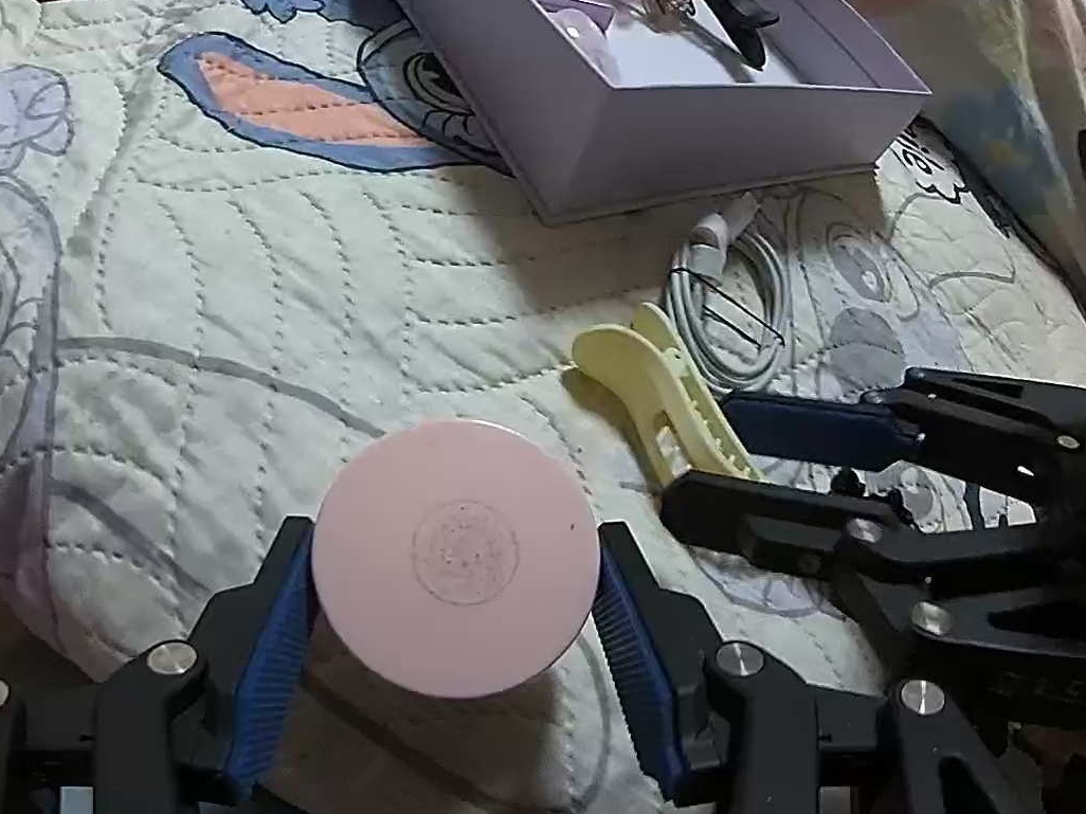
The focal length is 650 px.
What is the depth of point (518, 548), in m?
0.11
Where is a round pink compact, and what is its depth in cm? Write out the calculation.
Pixel: (454, 549)
Opposite edges: (312, 558), (598, 558)
Size in the image = 598 - 312 = 286 px
True size: about 4.9 cm
Distance from the camera = focal length * true size / size in the image = 650 * 4.9 / 286 = 11.1 cm
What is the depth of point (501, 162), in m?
0.22
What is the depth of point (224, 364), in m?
0.15
